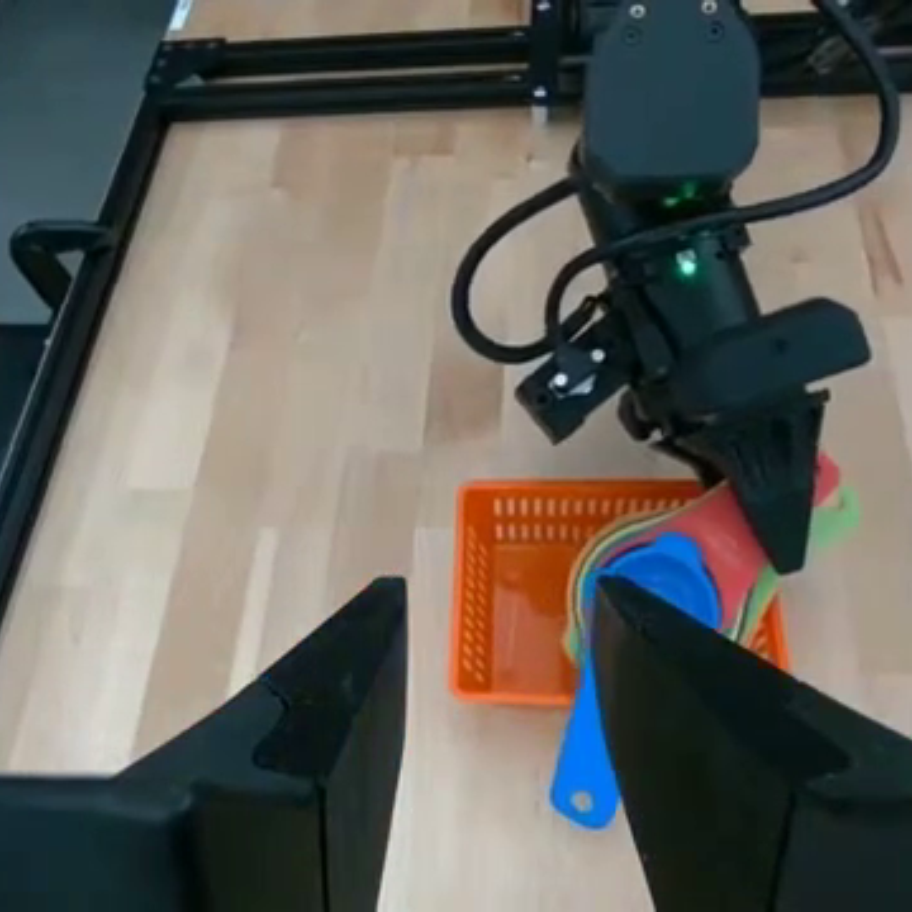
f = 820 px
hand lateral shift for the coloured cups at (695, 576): right 101 millimetres
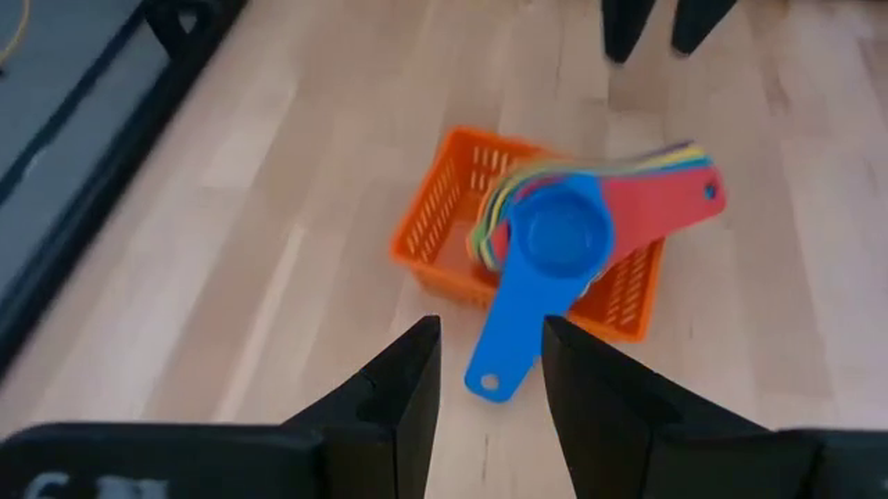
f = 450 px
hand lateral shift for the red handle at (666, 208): right 113 millimetres
